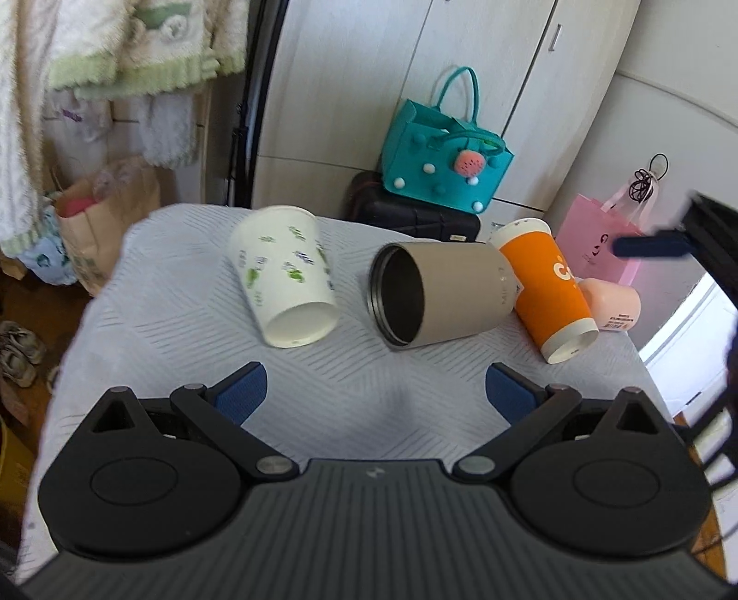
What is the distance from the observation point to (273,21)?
599 mm

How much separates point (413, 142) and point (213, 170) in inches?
26.97

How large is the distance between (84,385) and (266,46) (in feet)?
2.611

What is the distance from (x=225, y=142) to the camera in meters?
1.016

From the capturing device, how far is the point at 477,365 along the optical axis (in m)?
0.267

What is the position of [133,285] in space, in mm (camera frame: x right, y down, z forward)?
(-182, 1, 217)

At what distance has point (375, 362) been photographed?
240 millimetres

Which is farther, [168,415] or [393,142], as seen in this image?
[393,142]

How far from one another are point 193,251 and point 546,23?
105.5 centimetres

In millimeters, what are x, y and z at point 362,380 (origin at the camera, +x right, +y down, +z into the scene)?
(-7, 65, 226)

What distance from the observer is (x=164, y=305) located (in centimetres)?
21.6

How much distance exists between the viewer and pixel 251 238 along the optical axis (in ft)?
0.717

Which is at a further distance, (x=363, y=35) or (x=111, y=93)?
(x=363, y=35)

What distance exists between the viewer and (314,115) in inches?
31.73

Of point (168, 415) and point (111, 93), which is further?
point (111, 93)

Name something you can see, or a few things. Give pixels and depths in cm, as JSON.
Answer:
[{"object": "beige tumbler", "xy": [433, 293], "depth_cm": 21.6}, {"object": "paper bag", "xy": [101, 217], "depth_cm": 61.5}, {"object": "teal bag", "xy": [442, 157], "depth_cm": 74.4}, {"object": "grey-clothed table", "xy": [175, 322], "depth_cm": 21.0}, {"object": "pink bag", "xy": [600, 239], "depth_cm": 85.7}, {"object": "pink cup", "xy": [614, 303], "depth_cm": 33.3}]

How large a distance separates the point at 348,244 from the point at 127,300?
0.208m

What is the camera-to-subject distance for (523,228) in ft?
1.066
